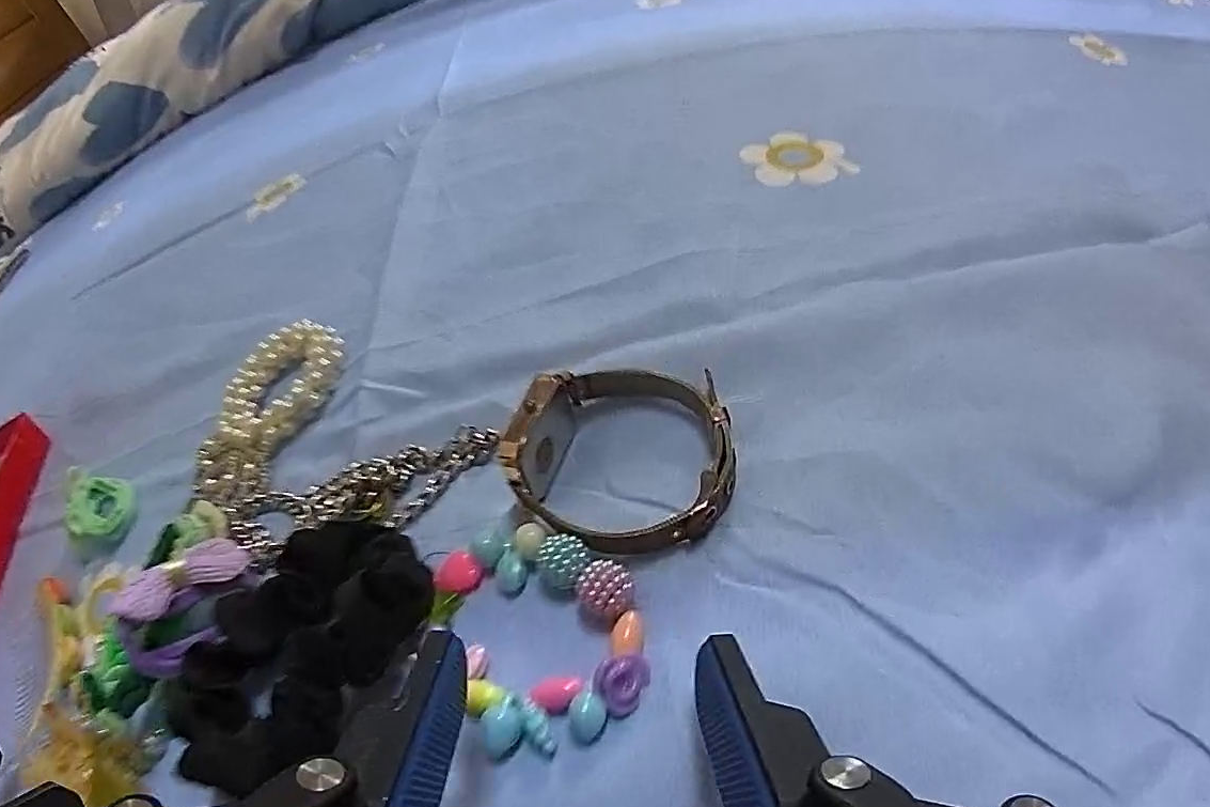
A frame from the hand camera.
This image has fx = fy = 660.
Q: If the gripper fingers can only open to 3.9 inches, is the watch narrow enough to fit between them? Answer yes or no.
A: yes
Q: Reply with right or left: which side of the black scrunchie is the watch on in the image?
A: right
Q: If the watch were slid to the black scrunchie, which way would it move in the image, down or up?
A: down
